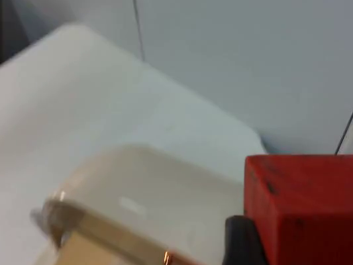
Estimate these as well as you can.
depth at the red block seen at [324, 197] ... 4 in.
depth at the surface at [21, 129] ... 28 in.
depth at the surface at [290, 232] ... 3 in.
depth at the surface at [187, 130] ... 27 in.
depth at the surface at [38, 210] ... 24 in.
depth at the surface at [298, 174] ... 4 in.
